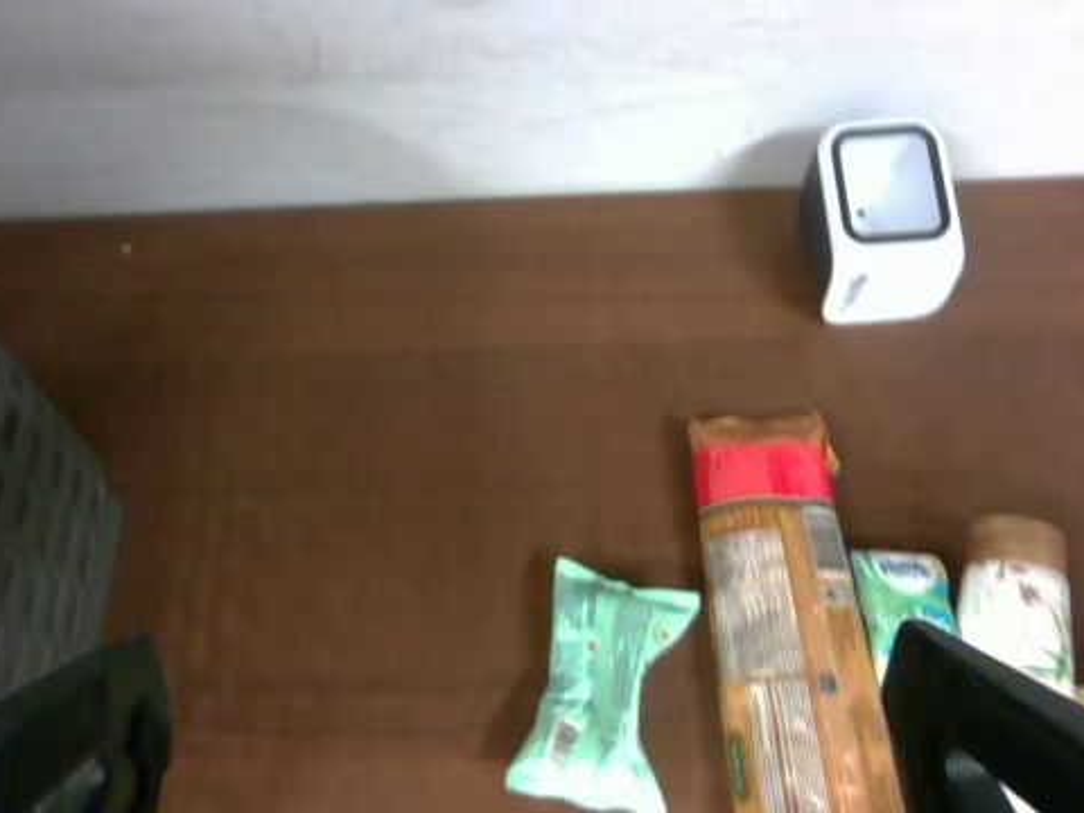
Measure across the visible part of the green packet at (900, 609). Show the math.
Actual size: about 4.7 cm
Edges: (864, 617), (946, 600)
Size in pixels = sqrt((946 - 864)^2 + (617 - 600)^2) = 84 px
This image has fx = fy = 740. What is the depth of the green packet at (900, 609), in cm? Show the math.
Depth = focal length * actual size / size in pixels = 740 * 4.7 / 84 = 41.4 cm
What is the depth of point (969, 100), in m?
0.54
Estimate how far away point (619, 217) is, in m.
0.61
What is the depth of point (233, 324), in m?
0.58
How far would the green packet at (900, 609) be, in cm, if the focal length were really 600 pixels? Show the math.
Depth = focal length * actual size / size in pixels = 600 * 4.7 / 84 = 33.6 cm
